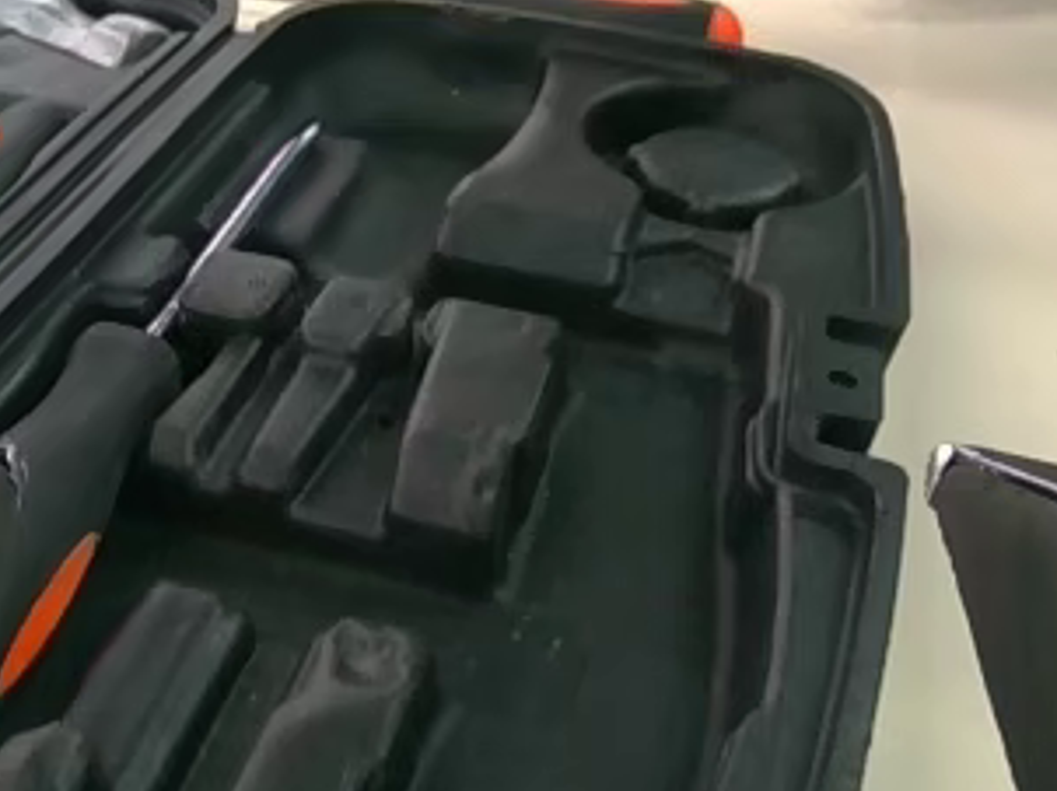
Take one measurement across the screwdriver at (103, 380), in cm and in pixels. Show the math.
Actual span ≈ 1.7 cm
Endpoints: (66, 361), (162, 412)
Span in pixels = √((162 − 66)² + (412 − 361)²) = 109 px
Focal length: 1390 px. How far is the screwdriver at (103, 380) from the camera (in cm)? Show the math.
Depth = focal length × actual span / span in pixels = 1390 × 1.7 / 109 = 21.7 cm
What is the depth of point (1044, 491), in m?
0.088
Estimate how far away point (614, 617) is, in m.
0.202
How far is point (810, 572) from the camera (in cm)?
18.8
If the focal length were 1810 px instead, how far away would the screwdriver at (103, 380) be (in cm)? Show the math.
Depth = focal length × actual span / span in pixels = 1810 × 1.7 / 109 = 28.2 cm
